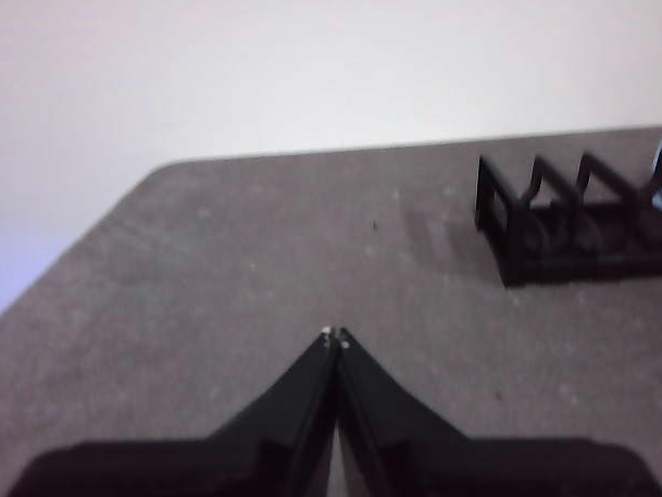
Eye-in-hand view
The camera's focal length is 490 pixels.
Tell me which of the spot at (x=452, y=415) and the spot at (x=277, y=133) sits nearer to the lens.
[a] the spot at (x=452, y=415) [b] the spot at (x=277, y=133)
Answer: [a] the spot at (x=452, y=415)
Tell me which of the spot at (x=326, y=164) and the spot at (x=62, y=288) sits nearer to the lens.
[a] the spot at (x=326, y=164) [b] the spot at (x=62, y=288)
Answer: [b] the spot at (x=62, y=288)
Tell me which of the spot at (x=345, y=147) and the spot at (x=647, y=306) sits nearer to the lens.
[a] the spot at (x=345, y=147) [b] the spot at (x=647, y=306)
Answer: [b] the spot at (x=647, y=306)
Estimate how far from the lens the spot at (x=365, y=208) is.
[a] 10.4 inches [b] 15.5 inches [c] 23.2 inches
Answer: [c] 23.2 inches
